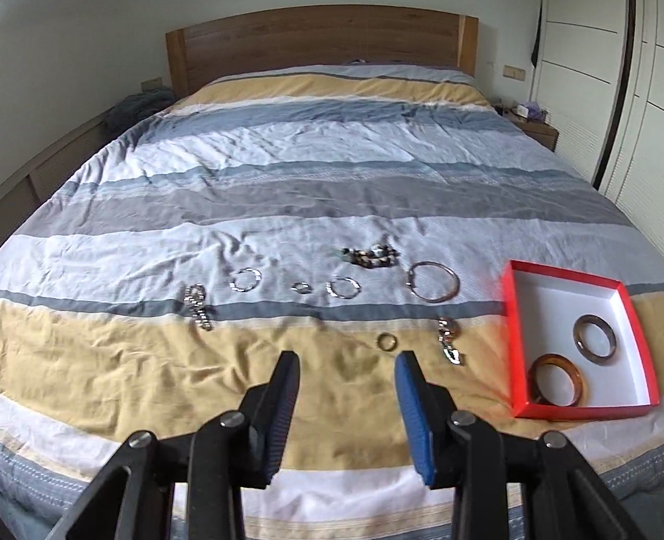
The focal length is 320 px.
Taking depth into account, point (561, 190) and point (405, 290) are 0.56 metres apart.
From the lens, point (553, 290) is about 0.37 metres away.
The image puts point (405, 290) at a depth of 0.39 metres.
